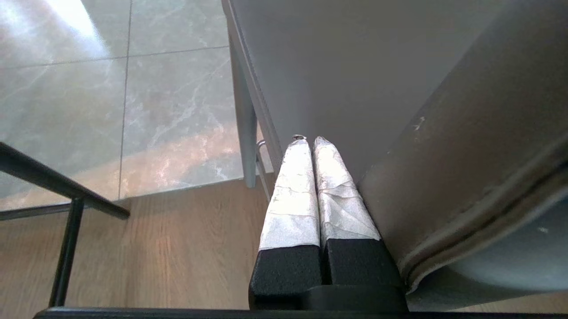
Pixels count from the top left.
### From this vantage point, how far off is point (97, 91)?
102.4 cm

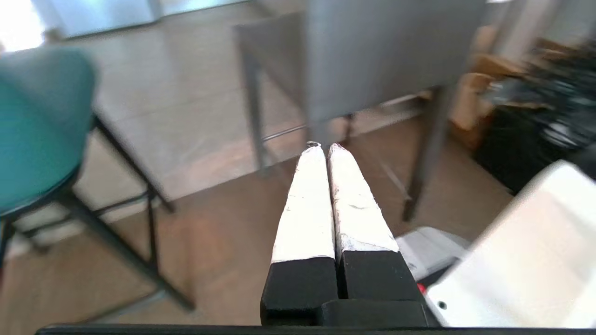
### From this vantage point, how far off is point (366, 138)?
133.5 cm

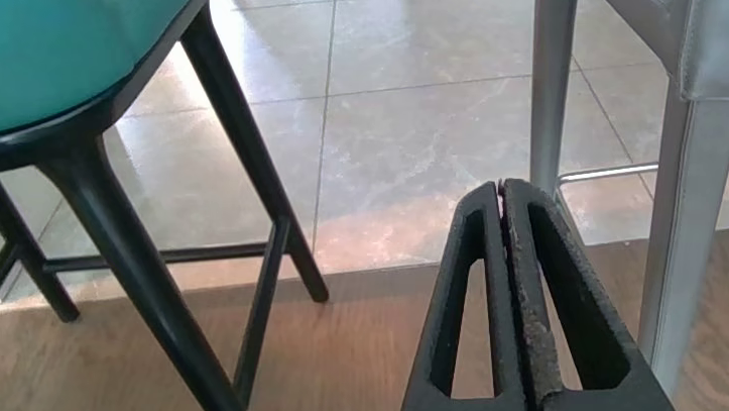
### From this vantage point, how far off is point (312, 236)?
119.8 cm

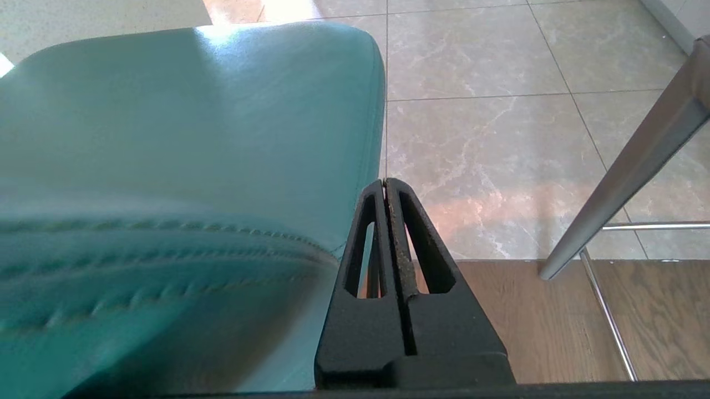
### From this vantage point, how far off is point (653, 204)?
91.1 cm

